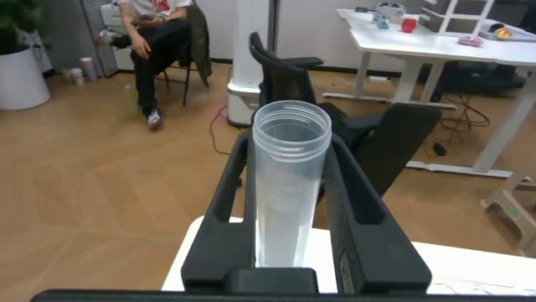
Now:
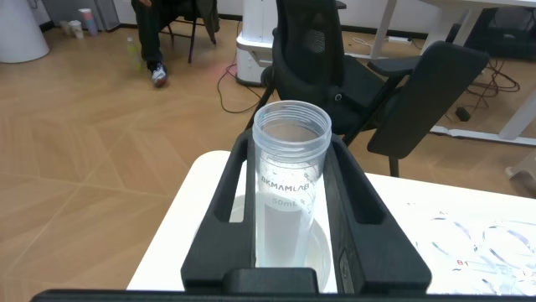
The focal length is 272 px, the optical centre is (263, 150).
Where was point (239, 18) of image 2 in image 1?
[230, 62]
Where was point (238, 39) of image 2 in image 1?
[229, 85]
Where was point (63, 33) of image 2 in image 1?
[64, 80]
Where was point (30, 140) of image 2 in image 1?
[30, 186]
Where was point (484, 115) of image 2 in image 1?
[459, 149]
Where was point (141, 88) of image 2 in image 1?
[137, 131]
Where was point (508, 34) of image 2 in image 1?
[475, 73]
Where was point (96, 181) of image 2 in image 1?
[94, 226]
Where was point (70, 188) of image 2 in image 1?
[68, 233]
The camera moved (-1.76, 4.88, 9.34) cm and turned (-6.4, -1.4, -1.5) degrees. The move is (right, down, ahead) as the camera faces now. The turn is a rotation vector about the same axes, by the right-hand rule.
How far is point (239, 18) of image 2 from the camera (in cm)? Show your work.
In image 1: (230, 62)
Lens distortion: small
With the camera's turn undone = (230, 62) rotated by (6.4, 1.4, 1.5) degrees = (238, 27)
Shift in y = 27 - 18 = 9 px, too small to triangulate
Depth: about 287.8 cm
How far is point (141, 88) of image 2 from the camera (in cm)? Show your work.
In image 1: (137, 131)
Lens distortion: small
With the camera's turn undone = (137, 131) rotated by (6.4, 1.4, 1.5) degrees = (144, 97)
Shift in y = 97 - 88 = 9 px, too small to triangulate
Depth: about 177.5 cm
